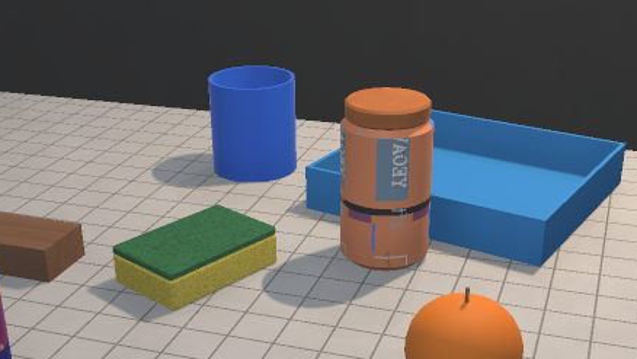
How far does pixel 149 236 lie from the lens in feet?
2.479

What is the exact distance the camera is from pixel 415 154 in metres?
0.728

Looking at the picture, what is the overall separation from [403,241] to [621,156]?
289 mm

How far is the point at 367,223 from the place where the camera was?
748mm

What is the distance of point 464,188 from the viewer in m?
0.921

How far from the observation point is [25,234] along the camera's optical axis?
0.769 m

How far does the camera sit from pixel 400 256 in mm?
756

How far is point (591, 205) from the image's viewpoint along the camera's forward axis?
862 millimetres

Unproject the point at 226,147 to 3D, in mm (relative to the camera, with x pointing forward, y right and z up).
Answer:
(944, -93, 32)

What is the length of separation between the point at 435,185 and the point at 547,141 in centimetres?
12.9

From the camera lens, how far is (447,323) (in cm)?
56.4

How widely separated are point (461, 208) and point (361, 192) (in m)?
0.103

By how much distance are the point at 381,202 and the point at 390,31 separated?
0.455 meters

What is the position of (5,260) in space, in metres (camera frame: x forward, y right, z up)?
(0.759, -0.257, -0.067)
